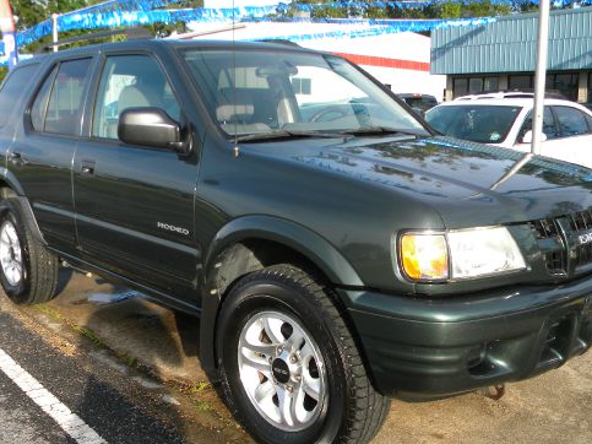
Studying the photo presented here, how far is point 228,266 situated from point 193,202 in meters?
0.36

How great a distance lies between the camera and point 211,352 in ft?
11.1

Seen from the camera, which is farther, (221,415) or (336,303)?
(221,415)

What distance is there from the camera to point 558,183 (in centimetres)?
316

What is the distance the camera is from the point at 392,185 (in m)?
2.79

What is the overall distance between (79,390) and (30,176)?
1765 mm

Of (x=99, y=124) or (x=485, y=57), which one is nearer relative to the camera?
(x=99, y=124)

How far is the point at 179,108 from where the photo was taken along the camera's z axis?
3.62 meters

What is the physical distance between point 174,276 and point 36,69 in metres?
2.51

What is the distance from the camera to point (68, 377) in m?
4.01

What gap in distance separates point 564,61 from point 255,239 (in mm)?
23185

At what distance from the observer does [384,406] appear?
2824mm

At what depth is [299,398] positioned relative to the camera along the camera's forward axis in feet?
9.88

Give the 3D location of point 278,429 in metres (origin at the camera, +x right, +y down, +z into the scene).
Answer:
(-0.08, 0.92, 3.07)

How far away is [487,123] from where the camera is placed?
29.8ft

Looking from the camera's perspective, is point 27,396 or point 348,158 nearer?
point 348,158

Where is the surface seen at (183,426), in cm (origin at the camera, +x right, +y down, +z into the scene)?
(-56, 101, 340)

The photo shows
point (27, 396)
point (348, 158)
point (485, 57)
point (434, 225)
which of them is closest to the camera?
point (434, 225)

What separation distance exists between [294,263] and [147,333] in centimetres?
202

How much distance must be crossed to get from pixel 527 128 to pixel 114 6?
908cm

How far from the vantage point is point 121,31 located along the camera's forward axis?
479cm

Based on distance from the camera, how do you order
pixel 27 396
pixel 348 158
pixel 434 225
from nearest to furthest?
pixel 434 225 → pixel 348 158 → pixel 27 396

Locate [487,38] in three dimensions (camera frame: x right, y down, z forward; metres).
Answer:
(6.87, -6.58, 25.42)
